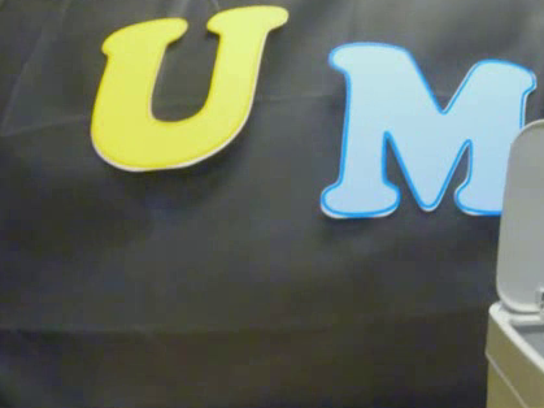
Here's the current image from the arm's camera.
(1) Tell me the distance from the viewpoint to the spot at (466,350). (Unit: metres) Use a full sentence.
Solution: Looking through the camera, the spot at (466,350) is about 0.599 metres away.
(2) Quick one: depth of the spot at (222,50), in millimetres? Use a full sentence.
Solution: In this image, the depth of the spot at (222,50) is roughly 703 millimetres.
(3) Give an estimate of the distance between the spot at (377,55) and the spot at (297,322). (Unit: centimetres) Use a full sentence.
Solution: The direct distance between the spot at (377,55) and the spot at (297,322) works out to 52.3 centimetres.
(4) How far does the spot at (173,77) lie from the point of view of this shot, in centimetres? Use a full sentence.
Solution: The distance from the camera to the spot at (173,77) is 72.6 centimetres.
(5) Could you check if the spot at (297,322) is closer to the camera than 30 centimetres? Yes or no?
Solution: No
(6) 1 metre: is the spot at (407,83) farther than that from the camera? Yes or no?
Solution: No
